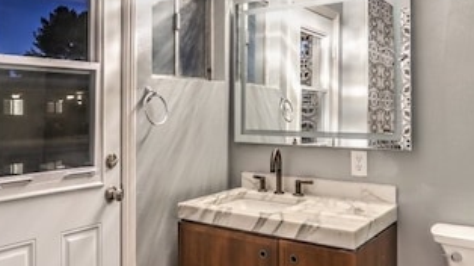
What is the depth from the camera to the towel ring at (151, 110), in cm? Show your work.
Edges: (149, 86), (160, 125)
Real size across the line of sight ≈ 18.9 cm
Apparent size = √((160 - 149)² + (125 - 86)²) = 41 px
Focal length ≈ 490 px
Distance from the camera = focal length × real size / apparent size = 490 × 18.9 / 41 = 225.9 cm
